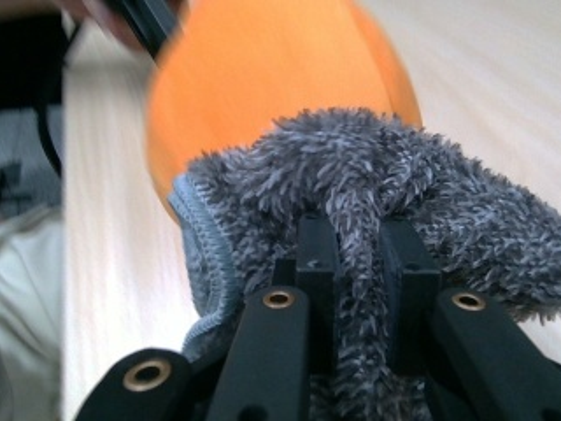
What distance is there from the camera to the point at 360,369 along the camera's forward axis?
7.7cm

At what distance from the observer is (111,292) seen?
0.189 m

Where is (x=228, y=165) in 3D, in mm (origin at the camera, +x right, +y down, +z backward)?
(-14, -12, -107)

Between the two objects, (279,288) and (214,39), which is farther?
(214,39)

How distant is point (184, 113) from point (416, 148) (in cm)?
9.0

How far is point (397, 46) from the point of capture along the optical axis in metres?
0.323

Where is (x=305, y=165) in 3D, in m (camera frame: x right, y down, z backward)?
(0.007, -0.012, -0.100)

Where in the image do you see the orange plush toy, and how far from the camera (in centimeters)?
(267, 71), 14.3 centimeters

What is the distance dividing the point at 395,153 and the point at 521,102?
209 millimetres

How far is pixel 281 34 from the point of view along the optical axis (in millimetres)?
142

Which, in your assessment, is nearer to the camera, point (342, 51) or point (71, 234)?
point (342, 51)

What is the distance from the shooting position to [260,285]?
0.307 feet

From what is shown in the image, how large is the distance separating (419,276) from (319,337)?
23mm

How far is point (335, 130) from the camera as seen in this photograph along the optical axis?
10.9cm

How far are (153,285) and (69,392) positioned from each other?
53 millimetres

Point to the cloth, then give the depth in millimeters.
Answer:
(398, 185), 95 millimeters

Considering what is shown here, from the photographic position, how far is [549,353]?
0.467 feet

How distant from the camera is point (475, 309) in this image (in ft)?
0.205
